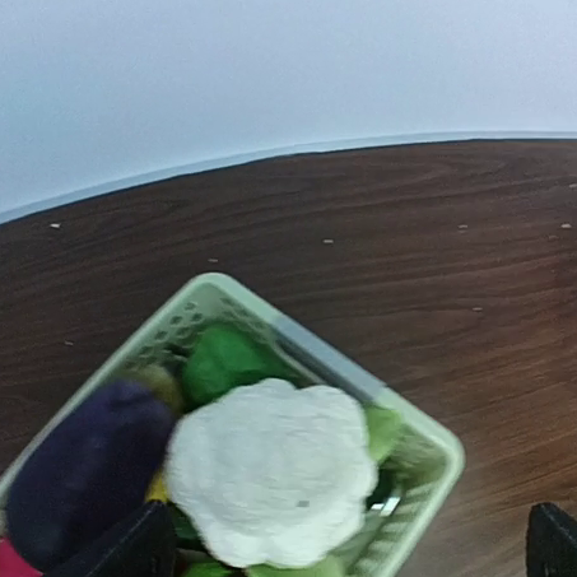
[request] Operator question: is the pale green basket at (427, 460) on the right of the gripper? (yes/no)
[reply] yes
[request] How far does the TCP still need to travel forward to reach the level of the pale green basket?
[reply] ~12.9 centimeters
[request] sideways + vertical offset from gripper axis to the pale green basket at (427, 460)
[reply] 4.8 centimeters right, 10.2 centimeters down
